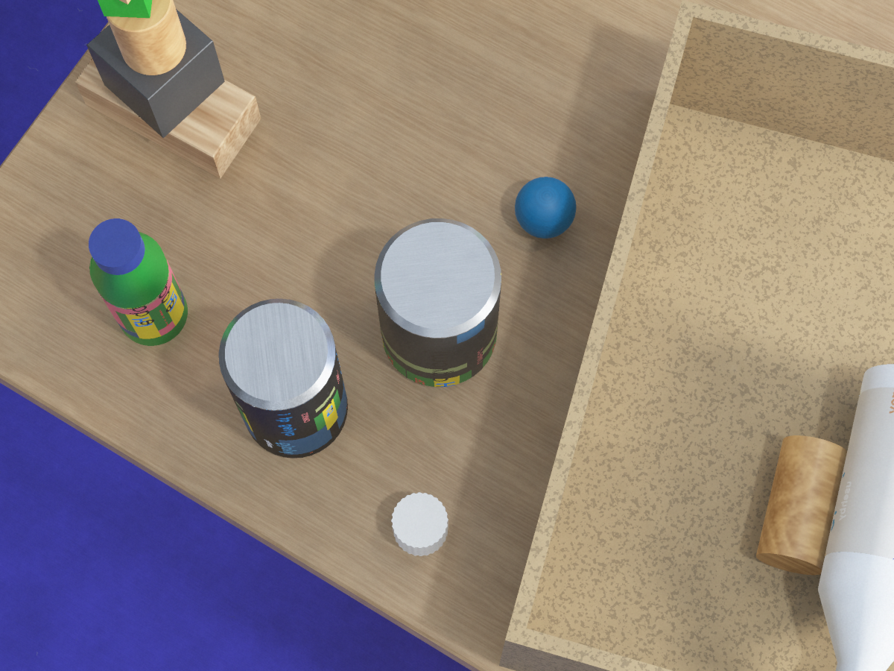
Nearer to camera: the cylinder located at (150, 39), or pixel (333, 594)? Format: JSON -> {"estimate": "cylinder located at (150, 39)"}
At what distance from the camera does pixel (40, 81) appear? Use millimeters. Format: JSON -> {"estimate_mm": 1949}
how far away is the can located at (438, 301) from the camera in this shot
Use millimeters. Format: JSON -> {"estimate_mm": 925}
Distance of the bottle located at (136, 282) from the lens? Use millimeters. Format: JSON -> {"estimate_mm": 941}
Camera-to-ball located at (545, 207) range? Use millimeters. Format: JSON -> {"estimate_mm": 1020}
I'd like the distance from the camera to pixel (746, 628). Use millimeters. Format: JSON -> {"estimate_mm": 973}
